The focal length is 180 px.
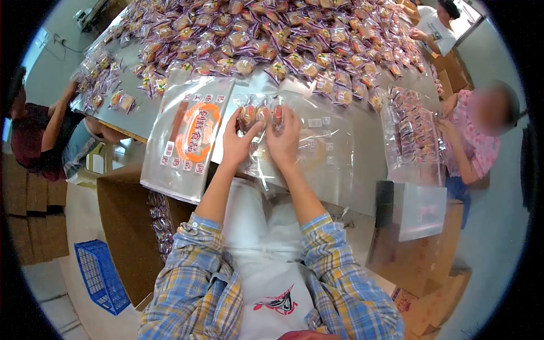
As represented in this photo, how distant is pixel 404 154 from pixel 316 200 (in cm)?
45.3

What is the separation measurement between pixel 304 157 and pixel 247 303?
410 mm

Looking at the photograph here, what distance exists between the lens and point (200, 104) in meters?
0.493

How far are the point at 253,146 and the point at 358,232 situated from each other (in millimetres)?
1268

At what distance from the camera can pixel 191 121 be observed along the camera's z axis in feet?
1.574

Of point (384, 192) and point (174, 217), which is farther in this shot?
point (174, 217)

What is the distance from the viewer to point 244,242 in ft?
1.587

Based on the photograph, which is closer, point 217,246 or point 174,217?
point 217,246

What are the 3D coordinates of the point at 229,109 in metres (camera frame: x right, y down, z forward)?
(-0.117, -0.177, 0.498)

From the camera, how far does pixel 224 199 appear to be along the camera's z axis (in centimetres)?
37.8

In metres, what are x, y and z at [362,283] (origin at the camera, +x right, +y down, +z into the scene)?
(0.164, 0.200, 0.220)

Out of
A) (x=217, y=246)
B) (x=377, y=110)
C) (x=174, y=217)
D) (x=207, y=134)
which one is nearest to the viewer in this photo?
(x=217, y=246)

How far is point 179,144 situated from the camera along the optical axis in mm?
468

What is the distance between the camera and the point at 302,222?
1.293ft

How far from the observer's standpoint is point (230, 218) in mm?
524

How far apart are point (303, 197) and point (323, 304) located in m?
0.244

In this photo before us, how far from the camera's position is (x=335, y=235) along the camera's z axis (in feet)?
1.088

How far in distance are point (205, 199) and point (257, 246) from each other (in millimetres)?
231

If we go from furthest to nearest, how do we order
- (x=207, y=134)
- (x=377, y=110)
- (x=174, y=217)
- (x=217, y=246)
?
(x=174, y=217)
(x=377, y=110)
(x=207, y=134)
(x=217, y=246)

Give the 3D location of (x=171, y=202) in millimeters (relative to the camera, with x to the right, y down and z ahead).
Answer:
(-537, 191, 848)

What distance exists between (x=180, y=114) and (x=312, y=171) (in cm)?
44.8

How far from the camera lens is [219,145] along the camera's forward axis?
0.491m
